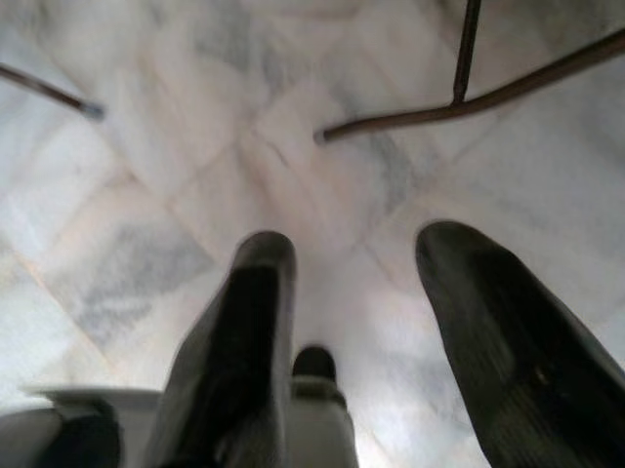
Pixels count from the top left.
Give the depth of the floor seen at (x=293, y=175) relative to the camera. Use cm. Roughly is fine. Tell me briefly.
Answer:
That's 67 cm.
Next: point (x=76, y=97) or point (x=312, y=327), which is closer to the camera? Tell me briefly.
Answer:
It's point (x=312, y=327).
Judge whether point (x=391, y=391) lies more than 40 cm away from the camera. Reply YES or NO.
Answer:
YES
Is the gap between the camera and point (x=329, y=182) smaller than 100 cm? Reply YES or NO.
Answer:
YES
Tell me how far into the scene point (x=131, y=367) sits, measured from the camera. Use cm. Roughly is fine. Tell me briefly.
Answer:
About 65 cm.
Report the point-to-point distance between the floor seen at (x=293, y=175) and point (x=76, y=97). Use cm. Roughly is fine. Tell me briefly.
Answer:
Just about 45 cm.
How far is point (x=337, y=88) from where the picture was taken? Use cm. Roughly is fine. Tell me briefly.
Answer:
68 cm from the camera.
